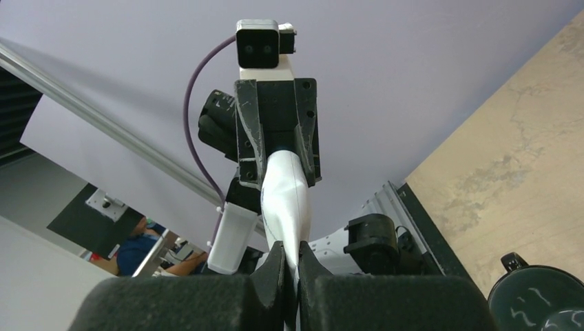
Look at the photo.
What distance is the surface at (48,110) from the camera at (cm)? 79.5 cm
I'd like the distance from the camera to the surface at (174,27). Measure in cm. 62.6 cm
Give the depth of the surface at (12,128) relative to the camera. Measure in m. 2.077 m
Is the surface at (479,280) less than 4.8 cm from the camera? Yes
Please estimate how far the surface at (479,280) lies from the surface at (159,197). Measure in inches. 40.5 in
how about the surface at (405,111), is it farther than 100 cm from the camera No
